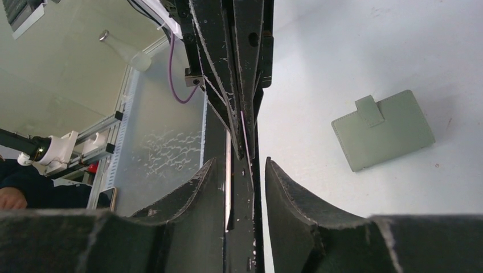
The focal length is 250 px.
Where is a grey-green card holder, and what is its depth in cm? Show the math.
Pixel: (383, 132)
Edge pixels: (369, 95), (393, 158)
Size in the image = √((393 - 369)² + (158 - 95)²) = 67 px
Physical size ≈ 8.7 cm
Distance = focal length · physical size / size in the image = 250 · 8.7 / 67 = 32.5 cm
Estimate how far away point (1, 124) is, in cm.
105.5
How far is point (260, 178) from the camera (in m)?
0.43
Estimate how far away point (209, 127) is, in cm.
55.6
